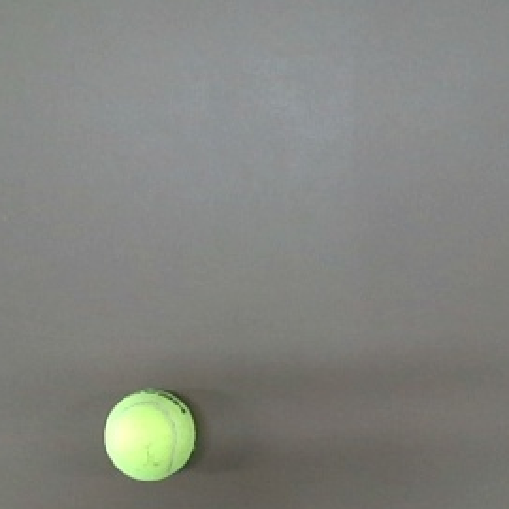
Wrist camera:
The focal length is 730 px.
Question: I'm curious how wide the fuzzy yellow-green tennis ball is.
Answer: Roughly 64 mm.

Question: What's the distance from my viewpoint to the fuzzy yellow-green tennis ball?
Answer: Roughly 508 mm.

